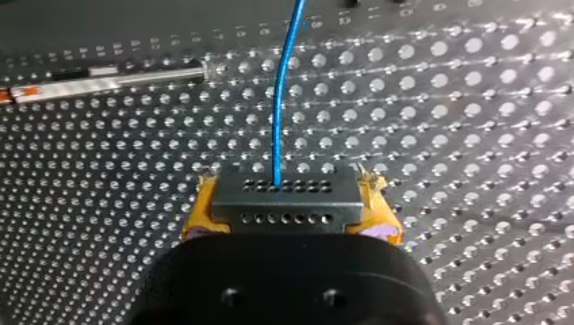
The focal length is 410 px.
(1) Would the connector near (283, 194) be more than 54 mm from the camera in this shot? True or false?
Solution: True
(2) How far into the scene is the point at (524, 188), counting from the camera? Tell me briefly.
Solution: Measured from the camera, the point at (524, 188) is 267 mm away.
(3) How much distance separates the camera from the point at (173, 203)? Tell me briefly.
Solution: The point at (173, 203) has a depth from the camera of 379 mm.
